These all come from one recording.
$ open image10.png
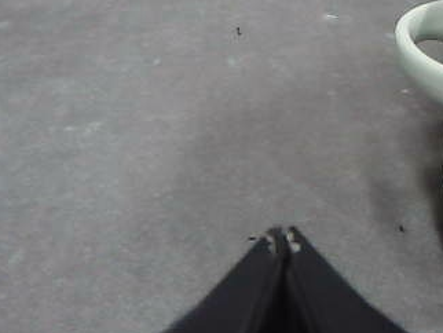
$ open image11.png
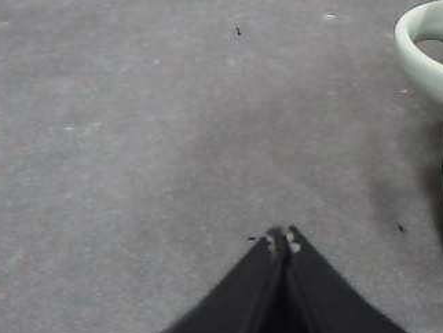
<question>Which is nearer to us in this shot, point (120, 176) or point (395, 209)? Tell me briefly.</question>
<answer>Point (395, 209).</answer>
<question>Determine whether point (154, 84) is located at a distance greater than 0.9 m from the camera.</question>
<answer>nope</answer>
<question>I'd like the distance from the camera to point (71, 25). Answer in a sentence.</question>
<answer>It's 0.555 m away.</answer>
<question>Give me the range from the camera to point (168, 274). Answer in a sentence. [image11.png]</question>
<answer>It's roughly 0.295 m from the lens.</answer>
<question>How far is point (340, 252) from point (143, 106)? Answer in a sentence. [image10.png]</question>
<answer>I'd say 0.188 m.</answer>
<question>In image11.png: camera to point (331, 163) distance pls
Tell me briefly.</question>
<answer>Maybe 0.347 m.</answer>
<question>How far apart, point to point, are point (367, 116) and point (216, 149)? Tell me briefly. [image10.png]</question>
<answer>Just about 0.096 m.</answer>
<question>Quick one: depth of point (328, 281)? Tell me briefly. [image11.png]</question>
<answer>Around 0.104 m.</answer>
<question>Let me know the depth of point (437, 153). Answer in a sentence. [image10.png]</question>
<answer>I'd estimate 0.341 m.</answer>
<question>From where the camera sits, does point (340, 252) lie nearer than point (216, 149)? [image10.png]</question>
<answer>yep</answer>
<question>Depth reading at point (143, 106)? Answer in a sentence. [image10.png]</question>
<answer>That's 0.423 m.</answer>
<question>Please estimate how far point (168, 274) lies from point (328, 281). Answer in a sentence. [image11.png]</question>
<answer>They're about 0.198 m apart.</answer>
